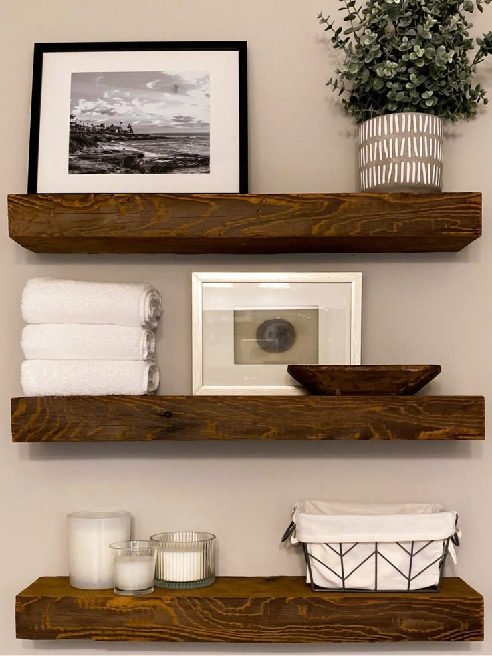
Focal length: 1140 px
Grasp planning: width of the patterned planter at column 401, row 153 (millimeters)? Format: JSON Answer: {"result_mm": 161}
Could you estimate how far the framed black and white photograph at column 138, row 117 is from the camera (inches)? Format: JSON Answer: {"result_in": 89.5}
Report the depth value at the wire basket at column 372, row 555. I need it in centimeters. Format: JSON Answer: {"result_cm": 211.6}
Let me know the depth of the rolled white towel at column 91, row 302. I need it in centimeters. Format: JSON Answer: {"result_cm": 212.2}
